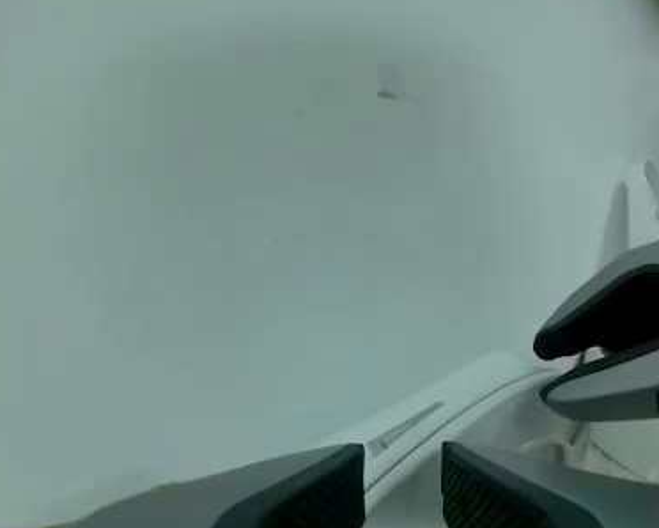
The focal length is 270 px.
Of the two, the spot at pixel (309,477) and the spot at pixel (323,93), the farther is the spot at pixel (323,93).
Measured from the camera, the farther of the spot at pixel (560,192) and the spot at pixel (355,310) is the spot at pixel (560,192).
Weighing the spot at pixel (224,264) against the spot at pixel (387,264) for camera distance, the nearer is the spot at pixel (224,264).
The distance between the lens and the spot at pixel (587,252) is 0.512 metres.
